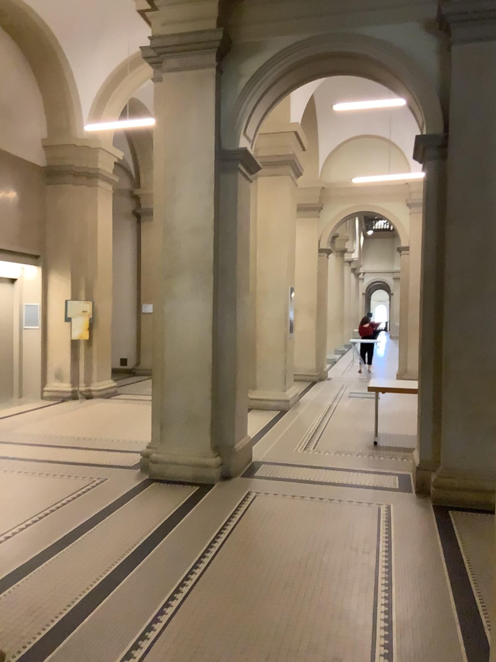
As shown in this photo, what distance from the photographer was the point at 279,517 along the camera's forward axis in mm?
4328

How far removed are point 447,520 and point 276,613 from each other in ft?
6.28

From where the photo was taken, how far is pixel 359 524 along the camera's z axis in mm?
4176

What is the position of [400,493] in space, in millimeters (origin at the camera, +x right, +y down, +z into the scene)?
(1344, 1489, 4832)

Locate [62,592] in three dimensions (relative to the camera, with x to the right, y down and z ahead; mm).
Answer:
(-1054, 1529, 3146)

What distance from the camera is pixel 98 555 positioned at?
362cm

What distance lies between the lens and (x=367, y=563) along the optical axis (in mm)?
3553

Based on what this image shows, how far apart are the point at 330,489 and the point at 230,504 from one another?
0.95m

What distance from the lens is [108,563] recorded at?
3.51m

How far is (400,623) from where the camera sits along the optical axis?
2.89m

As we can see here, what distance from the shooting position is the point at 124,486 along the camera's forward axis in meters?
4.95

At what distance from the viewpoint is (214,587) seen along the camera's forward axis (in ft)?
10.6

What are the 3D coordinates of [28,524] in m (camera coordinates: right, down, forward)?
(-1.61, 1.48, 4.07)

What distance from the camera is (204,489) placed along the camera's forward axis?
16.2 ft
